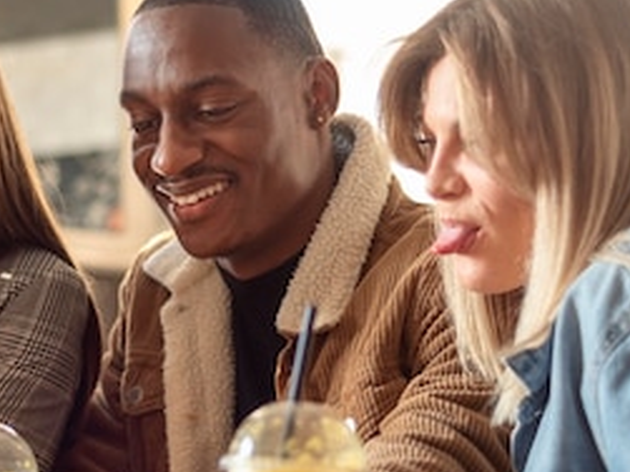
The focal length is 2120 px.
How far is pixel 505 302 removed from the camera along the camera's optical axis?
6.28ft

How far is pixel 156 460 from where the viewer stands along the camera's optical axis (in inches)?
90.3

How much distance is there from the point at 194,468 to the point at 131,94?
0.45 metres

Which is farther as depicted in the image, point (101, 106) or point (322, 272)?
point (101, 106)

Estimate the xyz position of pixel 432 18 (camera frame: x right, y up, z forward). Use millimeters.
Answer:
(101, 186, 1822)

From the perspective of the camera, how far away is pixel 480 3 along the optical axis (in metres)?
1.75

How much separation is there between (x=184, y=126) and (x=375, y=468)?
72 centimetres

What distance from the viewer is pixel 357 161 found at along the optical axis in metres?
2.40

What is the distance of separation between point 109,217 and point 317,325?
363cm

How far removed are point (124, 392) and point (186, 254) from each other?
181 millimetres

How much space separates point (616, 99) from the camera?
1.69 m

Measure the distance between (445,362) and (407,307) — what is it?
12 centimetres

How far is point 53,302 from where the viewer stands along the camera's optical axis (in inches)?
91.2

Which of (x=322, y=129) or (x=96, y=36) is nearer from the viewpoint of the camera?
(x=322, y=129)

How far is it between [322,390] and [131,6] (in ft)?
12.7

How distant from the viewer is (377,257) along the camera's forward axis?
7.39 feet

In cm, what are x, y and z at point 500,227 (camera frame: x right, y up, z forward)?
(15, 1, 178)

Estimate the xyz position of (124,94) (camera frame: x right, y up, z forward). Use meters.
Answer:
(-0.22, 0.16, 2.41)

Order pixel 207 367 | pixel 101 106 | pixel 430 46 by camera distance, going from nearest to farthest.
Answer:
pixel 430 46
pixel 207 367
pixel 101 106

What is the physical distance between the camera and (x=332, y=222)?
230cm

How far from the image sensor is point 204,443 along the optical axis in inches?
88.1

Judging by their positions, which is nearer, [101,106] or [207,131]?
[207,131]

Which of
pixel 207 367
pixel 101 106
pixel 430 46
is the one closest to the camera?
pixel 430 46
